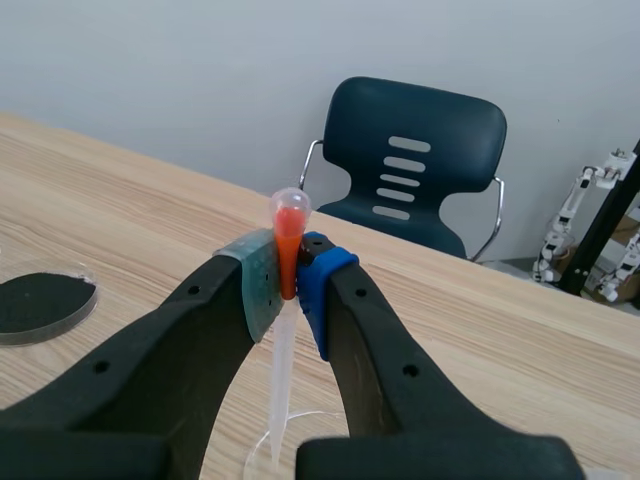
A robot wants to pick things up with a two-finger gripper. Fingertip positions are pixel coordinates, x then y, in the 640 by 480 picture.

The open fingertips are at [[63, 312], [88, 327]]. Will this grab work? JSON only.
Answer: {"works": true}

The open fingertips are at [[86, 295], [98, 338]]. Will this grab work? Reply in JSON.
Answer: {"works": false, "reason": "slips"}

